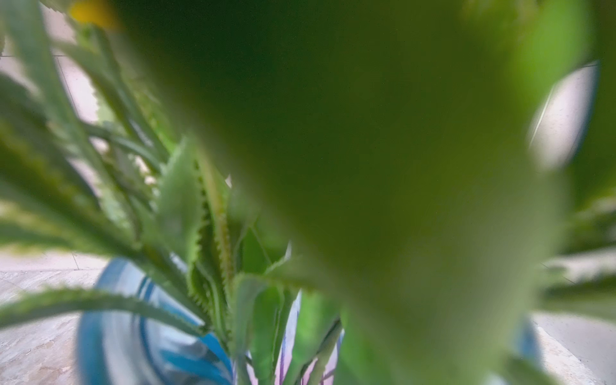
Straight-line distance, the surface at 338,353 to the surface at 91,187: 10.3 centimetres.
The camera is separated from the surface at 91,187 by 6.8 centimetres.
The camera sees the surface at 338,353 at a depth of 8.7 centimetres.
